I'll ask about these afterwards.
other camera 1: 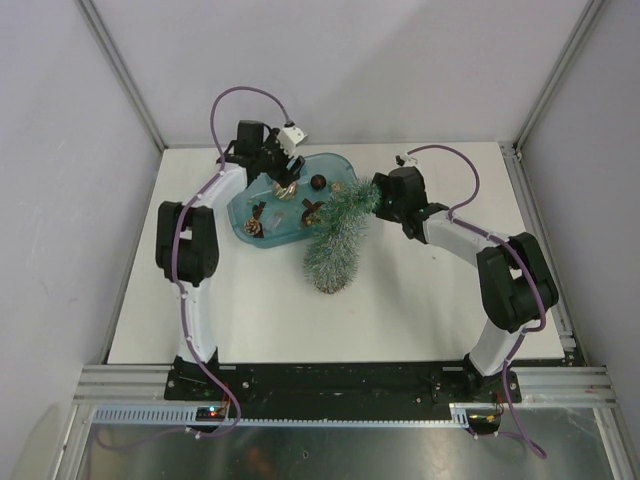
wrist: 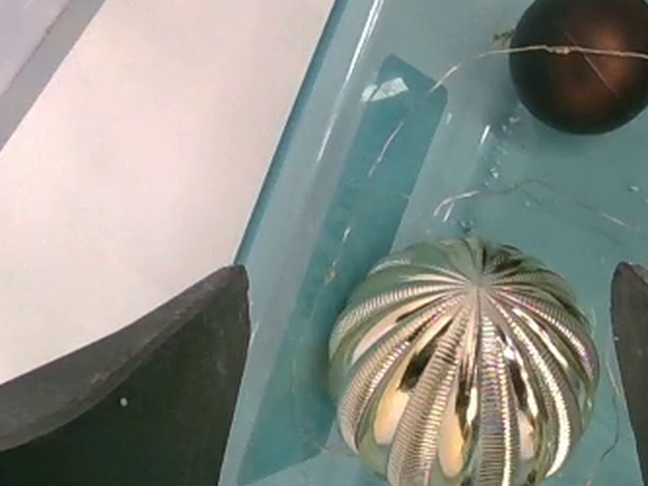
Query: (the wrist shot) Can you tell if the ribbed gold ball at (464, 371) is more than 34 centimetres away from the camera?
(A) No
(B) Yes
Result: A
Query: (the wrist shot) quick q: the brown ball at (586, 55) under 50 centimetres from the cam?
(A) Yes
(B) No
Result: A
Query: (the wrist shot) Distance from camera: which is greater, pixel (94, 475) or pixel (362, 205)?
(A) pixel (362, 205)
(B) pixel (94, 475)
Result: A
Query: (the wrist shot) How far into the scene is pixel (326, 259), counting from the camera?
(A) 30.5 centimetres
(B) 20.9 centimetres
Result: B
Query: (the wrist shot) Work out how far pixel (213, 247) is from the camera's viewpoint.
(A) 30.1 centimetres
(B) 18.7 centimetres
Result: A
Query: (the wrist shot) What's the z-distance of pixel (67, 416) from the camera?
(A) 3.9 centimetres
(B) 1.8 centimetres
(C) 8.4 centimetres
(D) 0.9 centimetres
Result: C
